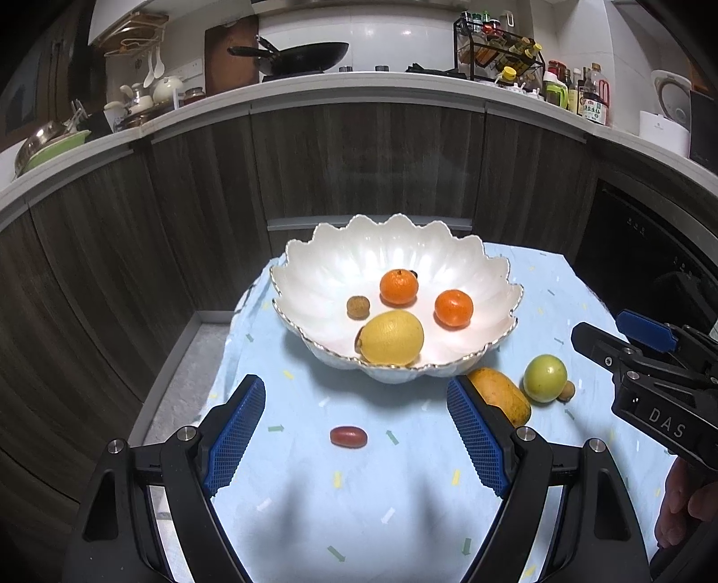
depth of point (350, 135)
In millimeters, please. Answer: ~575 millimetres.
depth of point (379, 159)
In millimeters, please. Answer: ~614 millimetres.
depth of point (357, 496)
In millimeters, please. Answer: ~175 millimetres.
